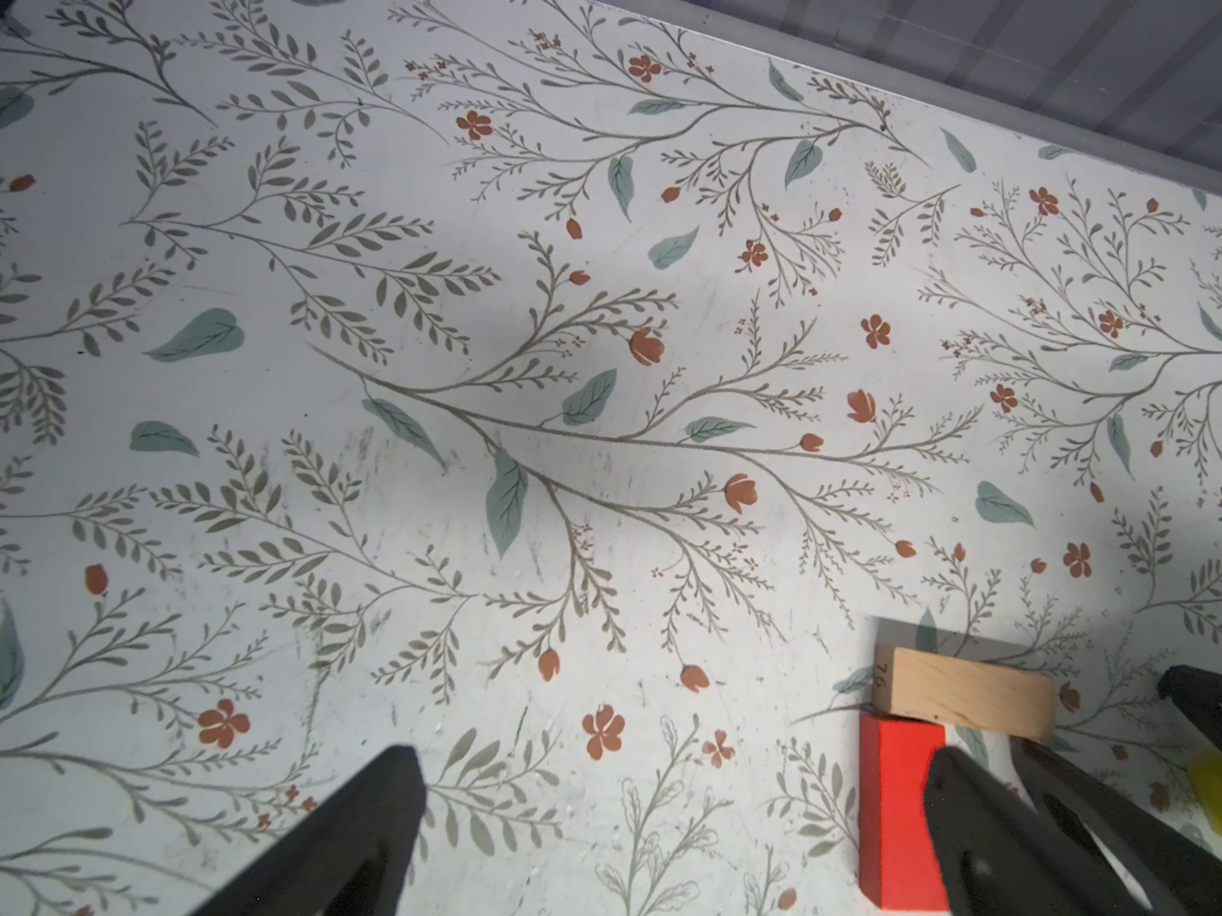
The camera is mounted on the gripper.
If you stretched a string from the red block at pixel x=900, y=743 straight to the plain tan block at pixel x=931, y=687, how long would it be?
roughly 2.5cm
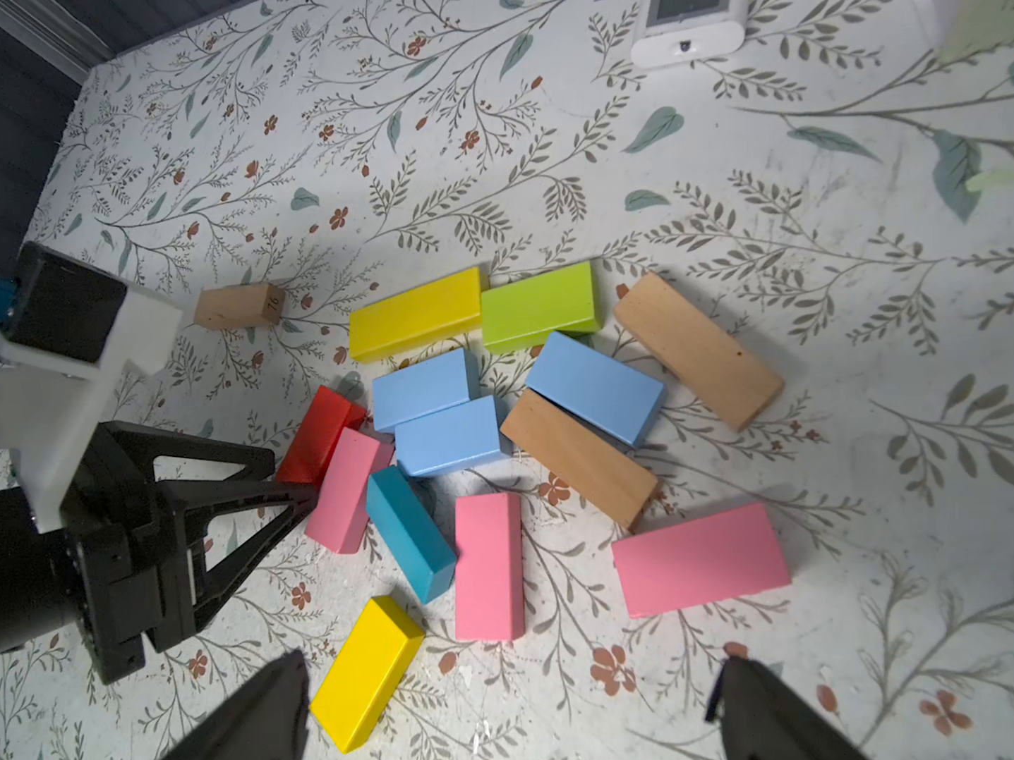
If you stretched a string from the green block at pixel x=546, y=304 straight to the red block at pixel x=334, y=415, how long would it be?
roughly 13.7cm
